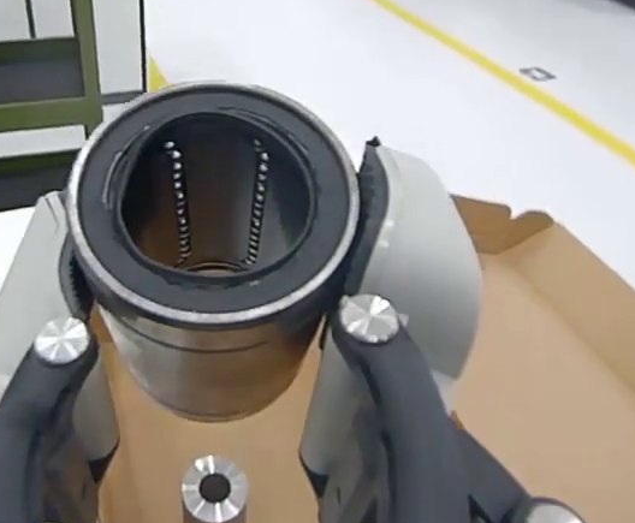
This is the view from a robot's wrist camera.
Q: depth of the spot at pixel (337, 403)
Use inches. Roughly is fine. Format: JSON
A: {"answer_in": 4}
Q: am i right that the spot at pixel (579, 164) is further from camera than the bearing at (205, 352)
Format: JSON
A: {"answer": true}
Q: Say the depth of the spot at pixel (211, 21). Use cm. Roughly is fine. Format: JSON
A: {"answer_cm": 231}
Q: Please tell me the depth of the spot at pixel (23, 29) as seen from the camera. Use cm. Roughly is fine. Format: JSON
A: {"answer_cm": 159}
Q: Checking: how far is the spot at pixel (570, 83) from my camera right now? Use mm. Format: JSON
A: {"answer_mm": 2128}
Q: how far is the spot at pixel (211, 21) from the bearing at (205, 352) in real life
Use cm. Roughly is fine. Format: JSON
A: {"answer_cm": 248}
